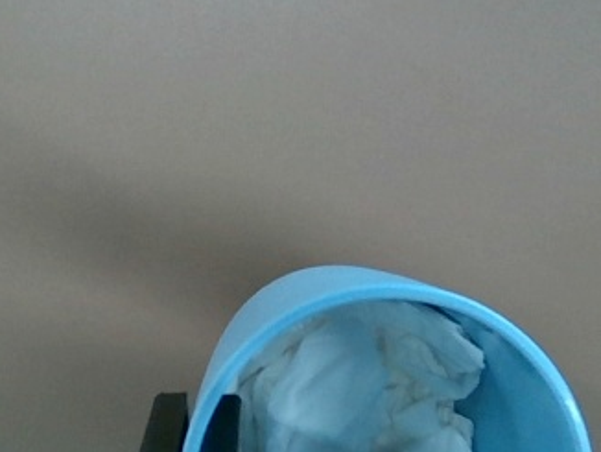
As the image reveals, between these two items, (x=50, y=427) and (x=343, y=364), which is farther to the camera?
(x=50, y=427)

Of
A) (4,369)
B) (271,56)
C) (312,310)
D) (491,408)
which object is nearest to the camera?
(312,310)

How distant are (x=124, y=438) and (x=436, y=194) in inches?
7.71

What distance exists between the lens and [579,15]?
1.106 feet

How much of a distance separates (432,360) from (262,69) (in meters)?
0.19

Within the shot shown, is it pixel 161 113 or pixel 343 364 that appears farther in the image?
pixel 161 113

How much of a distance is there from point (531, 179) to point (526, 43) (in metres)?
0.07

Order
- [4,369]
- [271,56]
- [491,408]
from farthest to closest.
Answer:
1. [4,369]
2. [271,56]
3. [491,408]

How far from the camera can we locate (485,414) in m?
0.18

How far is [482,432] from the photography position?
0.593 ft

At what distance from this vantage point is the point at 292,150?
0.34m

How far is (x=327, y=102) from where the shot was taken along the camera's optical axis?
0.33 meters

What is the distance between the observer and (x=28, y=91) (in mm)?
319

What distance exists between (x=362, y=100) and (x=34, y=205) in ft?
0.54

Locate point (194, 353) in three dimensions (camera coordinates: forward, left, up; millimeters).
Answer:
(355, 53, -62)

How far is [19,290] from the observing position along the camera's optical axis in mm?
339

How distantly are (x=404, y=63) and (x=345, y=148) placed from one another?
4.8cm

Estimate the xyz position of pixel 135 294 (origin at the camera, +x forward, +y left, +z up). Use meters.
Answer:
(0.345, 0.080, -0.033)

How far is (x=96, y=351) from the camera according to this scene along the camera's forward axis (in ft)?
1.15

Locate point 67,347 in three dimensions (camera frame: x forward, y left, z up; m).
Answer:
(0.348, 0.115, -0.060)

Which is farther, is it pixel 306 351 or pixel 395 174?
pixel 395 174

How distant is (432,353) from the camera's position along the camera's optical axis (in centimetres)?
18.2

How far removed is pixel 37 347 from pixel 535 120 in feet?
0.87
